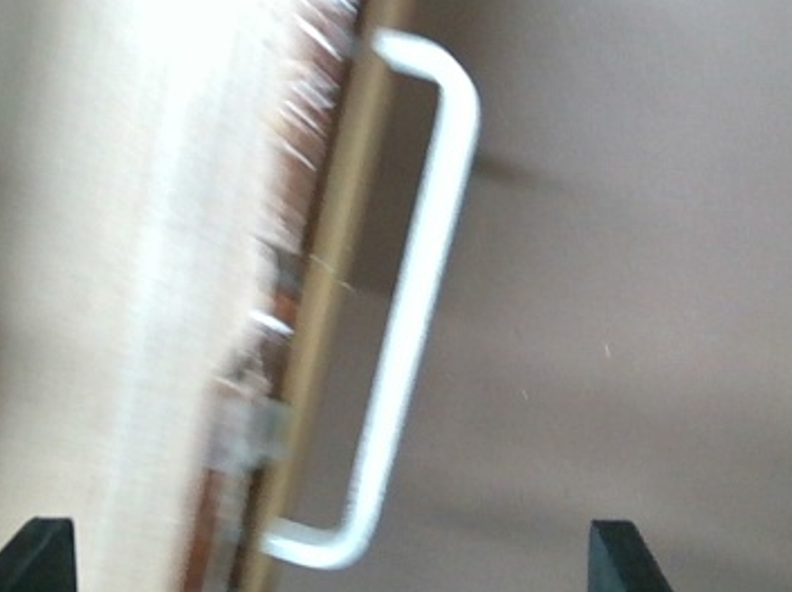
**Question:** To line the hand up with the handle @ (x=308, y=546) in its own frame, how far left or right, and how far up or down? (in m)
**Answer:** 0.015 m to the left, 0.051 m down

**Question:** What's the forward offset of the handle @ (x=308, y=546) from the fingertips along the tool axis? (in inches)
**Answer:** Roughly 4.2 in

